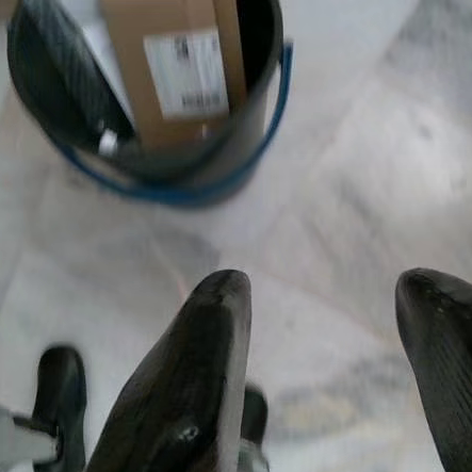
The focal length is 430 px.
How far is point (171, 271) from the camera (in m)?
0.668
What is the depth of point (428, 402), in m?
0.086
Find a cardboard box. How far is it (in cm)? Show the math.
Location: (178, 47)
Edge pixels: (123, 75), (241, 59)
Apparent size = √((241 - 123)² + (75 - 59)²) = 119 px
Actual size ≈ 13.9 cm
Depth = focal length × actual size / apparent size = 430 × 13.9 / 119 = 50.2 cm
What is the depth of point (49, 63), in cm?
48.4
